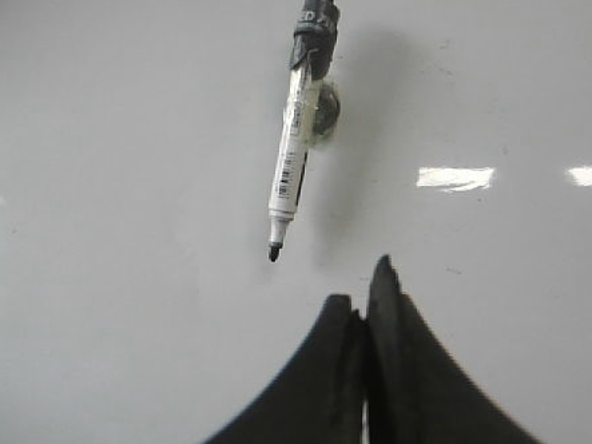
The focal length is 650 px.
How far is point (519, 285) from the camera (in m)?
0.349
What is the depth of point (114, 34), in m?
0.359
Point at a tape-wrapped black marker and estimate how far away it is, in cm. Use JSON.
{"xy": [314, 34], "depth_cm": 32.2}
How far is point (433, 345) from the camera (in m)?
0.097
